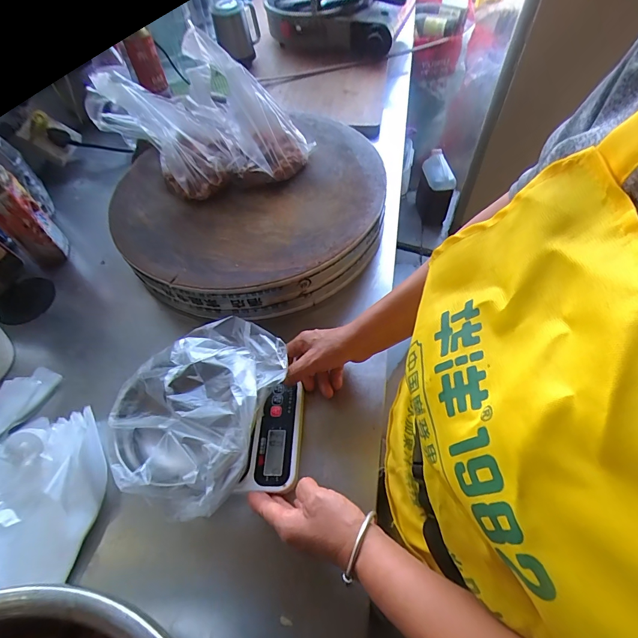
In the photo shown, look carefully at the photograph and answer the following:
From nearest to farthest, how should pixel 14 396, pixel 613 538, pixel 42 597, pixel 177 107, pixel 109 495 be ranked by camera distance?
pixel 613 538
pixel 42 597
pixel 109 495
pixel 14 396
pixel 177 107

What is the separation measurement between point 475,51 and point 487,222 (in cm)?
217.9

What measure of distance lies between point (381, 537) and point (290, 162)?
0.565 metres

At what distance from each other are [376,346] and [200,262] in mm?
279

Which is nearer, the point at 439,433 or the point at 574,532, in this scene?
the point at 574,532

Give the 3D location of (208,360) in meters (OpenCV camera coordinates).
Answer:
(-0.126, 0.048, 0.421)

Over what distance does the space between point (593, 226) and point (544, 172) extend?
0.147ft

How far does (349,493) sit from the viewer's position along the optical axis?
0.421 meters

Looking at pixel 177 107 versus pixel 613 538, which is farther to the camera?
pixel 177 107

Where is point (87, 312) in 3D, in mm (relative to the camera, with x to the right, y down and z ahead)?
(-387, -10, 620)

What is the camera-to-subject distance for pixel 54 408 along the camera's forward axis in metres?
0.498

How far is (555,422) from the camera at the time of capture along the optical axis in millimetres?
143

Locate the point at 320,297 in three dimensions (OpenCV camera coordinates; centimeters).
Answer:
(0.2, -3.3, 57.3)

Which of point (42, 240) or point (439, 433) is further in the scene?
point (42, 240)

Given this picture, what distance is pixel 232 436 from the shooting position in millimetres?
376

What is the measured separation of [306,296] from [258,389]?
0.191 meters

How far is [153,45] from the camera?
0.745 metres

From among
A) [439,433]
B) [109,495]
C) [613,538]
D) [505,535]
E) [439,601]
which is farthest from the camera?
[109,495]

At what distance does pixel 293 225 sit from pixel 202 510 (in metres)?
0.397

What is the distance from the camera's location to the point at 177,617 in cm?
37.5

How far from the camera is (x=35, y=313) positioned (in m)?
0.609

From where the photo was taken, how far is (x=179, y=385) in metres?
0.405

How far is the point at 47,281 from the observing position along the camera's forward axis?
0.640 metres
